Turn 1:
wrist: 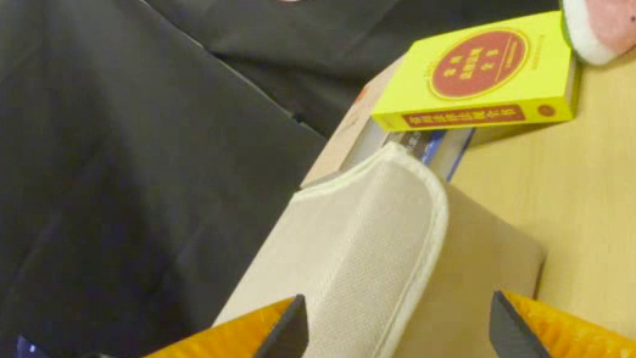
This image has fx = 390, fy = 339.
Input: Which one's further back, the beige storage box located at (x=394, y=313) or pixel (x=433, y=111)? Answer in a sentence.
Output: Pixel (x=433, y=111) is the more distant one.
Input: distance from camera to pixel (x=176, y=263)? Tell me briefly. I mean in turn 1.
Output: Somewhere near 100.2 centimetres.
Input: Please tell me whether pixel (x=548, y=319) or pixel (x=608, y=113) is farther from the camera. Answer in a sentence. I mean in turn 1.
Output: That's pixel (x=608, y=113).
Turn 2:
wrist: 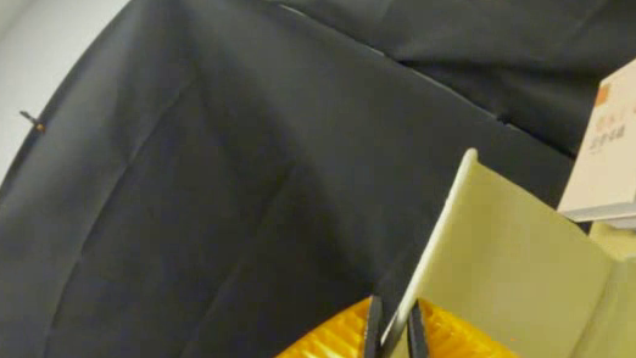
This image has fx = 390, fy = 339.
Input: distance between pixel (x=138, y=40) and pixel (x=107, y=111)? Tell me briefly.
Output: Roughly 29.3 centimetres in a straight line.
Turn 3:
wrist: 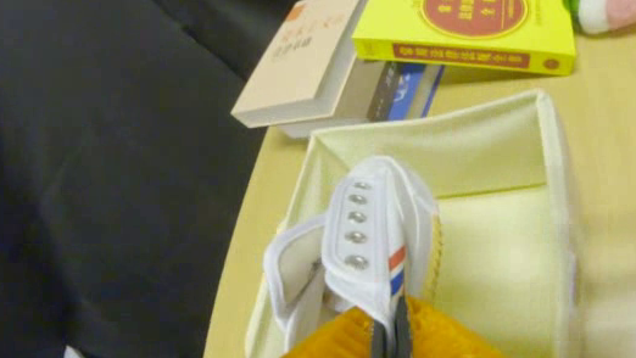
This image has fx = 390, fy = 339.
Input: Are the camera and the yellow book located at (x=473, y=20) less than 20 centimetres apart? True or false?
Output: false
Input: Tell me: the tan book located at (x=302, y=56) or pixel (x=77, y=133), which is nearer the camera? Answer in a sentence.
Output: The tan book located at (x=302, y=56) is nearer.
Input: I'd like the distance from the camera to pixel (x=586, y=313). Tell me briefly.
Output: Approximately 24.9 centimetres.
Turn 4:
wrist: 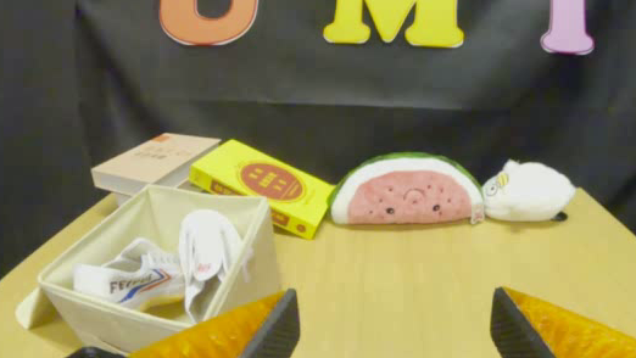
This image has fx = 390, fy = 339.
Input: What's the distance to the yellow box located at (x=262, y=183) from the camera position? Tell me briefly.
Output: 75.5 centimetres or so.
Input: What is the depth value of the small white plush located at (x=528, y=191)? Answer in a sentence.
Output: The small white plush located at (x=528, y=191) sits about 68.6 centimetres away.
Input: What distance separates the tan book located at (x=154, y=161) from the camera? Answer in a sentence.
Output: It's 75.5 centimetres away.
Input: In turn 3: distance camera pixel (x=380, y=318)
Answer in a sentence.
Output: It's about 12.5 centimetres away.
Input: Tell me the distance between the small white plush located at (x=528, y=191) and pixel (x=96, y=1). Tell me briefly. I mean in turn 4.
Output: Roughly 133.3 centimetres in a straight line.
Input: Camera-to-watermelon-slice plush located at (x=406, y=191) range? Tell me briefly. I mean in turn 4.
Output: Close to 71.2 centimetres.
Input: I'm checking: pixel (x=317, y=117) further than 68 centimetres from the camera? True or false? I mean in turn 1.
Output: true
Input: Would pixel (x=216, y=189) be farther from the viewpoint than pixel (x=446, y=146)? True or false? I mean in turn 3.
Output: true
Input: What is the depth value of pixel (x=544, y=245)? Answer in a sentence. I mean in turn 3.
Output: It's 29.6 centimetres away.
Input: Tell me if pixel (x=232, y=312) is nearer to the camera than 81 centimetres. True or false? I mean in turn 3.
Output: true
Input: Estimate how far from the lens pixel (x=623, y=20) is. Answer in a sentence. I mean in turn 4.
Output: Pixel (x=623, y=20) sits about 75.3 centimetres away.
